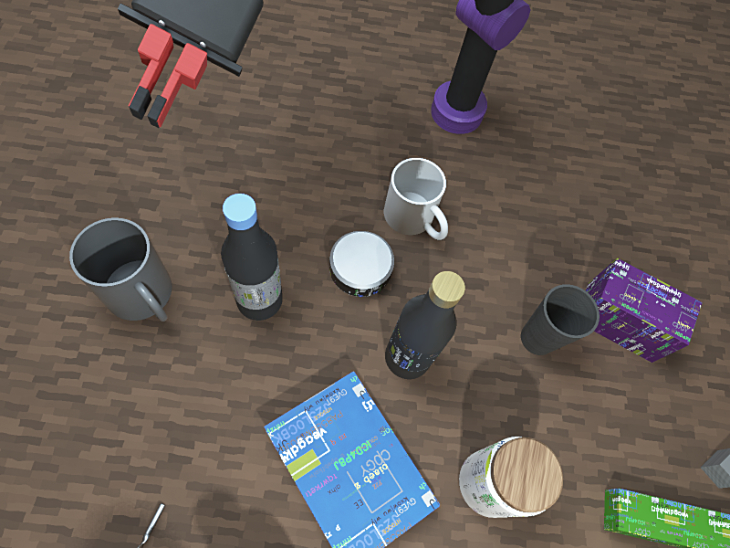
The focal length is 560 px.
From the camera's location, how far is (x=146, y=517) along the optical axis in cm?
61.3

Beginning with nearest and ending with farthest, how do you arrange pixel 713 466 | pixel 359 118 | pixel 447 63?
pixel 713 466 → pixel 359 118 → pixel 447 63

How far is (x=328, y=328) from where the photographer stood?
2.367ft

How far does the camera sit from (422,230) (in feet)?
2.59

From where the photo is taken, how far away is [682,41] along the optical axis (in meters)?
1.00

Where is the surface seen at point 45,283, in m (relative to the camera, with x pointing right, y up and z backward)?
(-0.409, -0.012, -0.712)

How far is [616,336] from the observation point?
73.5 centimetres

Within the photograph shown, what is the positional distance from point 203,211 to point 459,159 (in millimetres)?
387

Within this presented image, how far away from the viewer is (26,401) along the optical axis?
2.136ft

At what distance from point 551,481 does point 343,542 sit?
226mm

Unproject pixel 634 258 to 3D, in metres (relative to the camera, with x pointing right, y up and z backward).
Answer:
(0.391, 0.023, -0.807)

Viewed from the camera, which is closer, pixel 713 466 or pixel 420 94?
pixel 713 466

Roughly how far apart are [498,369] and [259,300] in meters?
0.32

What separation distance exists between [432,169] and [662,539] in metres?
0.52

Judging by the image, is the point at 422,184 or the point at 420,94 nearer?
the point at 422,184

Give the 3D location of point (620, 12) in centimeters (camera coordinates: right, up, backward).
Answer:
(46.8, 48.0, -102.1)

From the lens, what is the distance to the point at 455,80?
0.81 m

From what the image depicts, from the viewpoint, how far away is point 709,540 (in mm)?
623

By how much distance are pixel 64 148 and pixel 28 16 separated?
272mm

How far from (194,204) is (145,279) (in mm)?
178

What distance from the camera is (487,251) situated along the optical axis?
790 mm

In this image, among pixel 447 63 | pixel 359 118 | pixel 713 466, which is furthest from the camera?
pixel 447 63
